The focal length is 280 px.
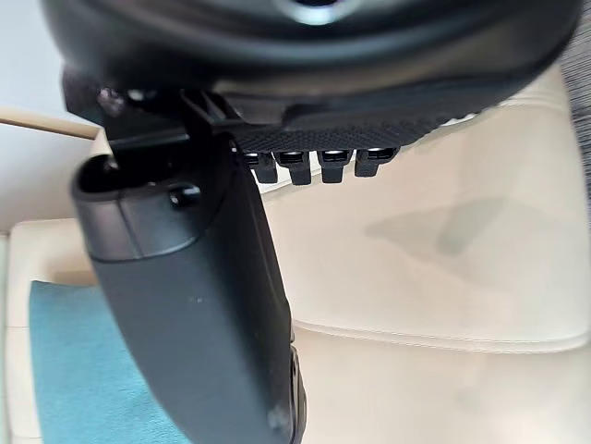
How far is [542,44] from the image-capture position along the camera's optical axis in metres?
0.041

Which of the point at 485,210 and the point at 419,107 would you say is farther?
the point at 485,210

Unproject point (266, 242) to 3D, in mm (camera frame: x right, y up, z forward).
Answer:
(-9, -4, 70)

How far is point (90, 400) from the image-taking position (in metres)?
0.402

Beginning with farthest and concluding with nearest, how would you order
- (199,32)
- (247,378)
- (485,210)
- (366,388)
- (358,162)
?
(366,388), (485,210), (358,162), (247,378), (199,32)

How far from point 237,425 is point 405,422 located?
27.9 cm

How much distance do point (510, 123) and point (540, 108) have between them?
0.072 ft

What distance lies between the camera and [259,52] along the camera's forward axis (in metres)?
0.040

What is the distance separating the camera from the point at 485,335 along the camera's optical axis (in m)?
0.230

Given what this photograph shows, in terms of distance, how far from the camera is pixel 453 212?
0.251 meters

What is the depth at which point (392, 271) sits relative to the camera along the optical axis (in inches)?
11.43

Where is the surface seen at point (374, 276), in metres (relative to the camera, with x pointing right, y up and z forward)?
(0.080, -0.056, 0.306)

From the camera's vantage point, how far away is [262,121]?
5.6 cm

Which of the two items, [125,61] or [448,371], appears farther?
[448,371]

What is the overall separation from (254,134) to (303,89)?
0.025 m

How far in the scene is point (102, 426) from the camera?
1.273 feet

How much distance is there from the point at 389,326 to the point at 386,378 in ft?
0.178

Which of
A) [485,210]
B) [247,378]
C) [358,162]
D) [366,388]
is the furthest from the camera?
[366,388]

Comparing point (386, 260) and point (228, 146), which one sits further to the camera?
point (386, 260)

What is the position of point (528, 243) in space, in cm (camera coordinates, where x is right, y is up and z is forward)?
(17.7, -1.5, 21.6)

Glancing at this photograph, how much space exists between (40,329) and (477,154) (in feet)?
2.170

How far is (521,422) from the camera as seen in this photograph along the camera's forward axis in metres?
0.210

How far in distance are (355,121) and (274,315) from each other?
0.156ft
